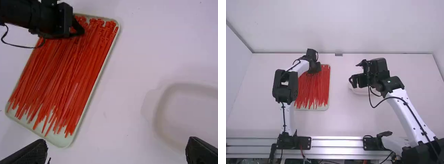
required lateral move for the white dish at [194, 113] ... right
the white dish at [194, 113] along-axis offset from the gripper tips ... 7.4 inches
